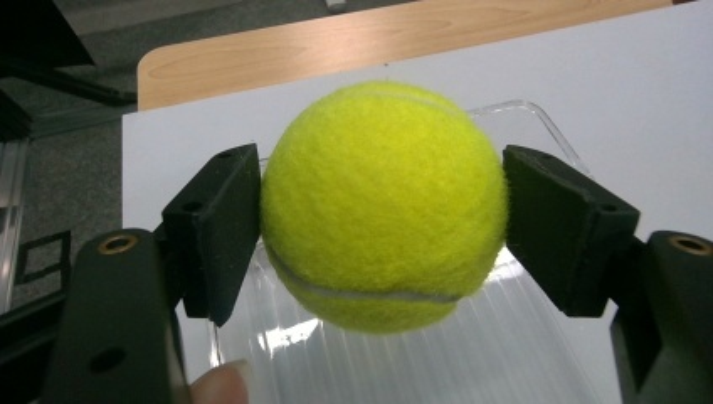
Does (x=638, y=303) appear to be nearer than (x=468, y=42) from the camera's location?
Yes

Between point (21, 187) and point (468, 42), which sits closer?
point (468, 42)

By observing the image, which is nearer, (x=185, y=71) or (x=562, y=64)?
(x=562, y=64)

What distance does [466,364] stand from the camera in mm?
183

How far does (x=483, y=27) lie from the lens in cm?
35.2

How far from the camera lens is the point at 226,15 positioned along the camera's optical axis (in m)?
1.43

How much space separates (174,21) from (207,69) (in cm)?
135.5

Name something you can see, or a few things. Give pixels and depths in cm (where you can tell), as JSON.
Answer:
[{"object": "clear plastic tray", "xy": [523, 354]}, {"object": "yellow tennis ball", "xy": [382, 206], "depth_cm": 6.6}]

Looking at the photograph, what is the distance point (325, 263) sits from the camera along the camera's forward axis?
0.231 ft

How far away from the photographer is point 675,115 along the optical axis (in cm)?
27.0

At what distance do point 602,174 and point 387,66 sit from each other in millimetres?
173

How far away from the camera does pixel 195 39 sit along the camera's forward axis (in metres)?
1.36

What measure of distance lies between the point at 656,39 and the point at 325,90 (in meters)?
0.29

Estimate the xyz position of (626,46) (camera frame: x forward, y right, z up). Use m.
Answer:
(0.309, 0.230, 0.133)

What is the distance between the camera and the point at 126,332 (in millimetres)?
52

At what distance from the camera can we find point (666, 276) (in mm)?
60

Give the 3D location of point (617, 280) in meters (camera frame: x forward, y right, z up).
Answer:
(0.075, 0.054, -0.016)

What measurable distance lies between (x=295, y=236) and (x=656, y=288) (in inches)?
2.54
